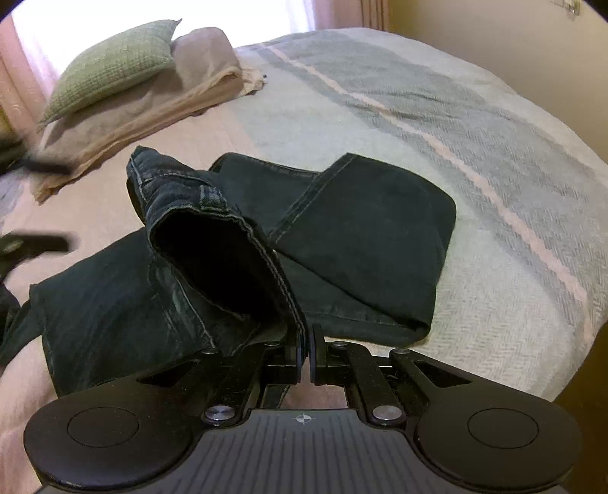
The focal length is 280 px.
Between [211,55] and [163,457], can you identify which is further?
[211,55]

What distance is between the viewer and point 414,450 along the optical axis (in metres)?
0.043

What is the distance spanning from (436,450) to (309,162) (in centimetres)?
48.5

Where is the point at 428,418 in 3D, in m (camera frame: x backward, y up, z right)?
(-0.050, -0.035, 0.029)

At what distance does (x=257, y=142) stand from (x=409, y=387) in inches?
21.84

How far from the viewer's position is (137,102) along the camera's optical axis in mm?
629

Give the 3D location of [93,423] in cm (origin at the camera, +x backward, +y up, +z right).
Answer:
(-4.3, -3.7, -4.5)

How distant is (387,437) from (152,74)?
2.920 feet

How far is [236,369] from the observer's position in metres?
0.072

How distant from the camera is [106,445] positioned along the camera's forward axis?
1.50 inches

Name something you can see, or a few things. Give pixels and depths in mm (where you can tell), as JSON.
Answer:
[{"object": "wall", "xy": [513, 46]}, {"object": "green pillow", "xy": [110, 65], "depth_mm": 536}, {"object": "pink sheet", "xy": [95, 198]}, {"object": "grey-striped blanket", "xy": [456, 133]}]

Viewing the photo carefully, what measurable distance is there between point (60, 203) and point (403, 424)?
829mm

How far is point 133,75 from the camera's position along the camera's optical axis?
22.54 inches

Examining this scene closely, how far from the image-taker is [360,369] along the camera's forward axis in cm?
7.5

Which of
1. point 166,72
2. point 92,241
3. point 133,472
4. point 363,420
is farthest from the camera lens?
point 166,72

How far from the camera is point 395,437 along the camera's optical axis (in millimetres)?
46

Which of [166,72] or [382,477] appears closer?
[382,477]

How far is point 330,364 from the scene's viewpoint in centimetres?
8.9
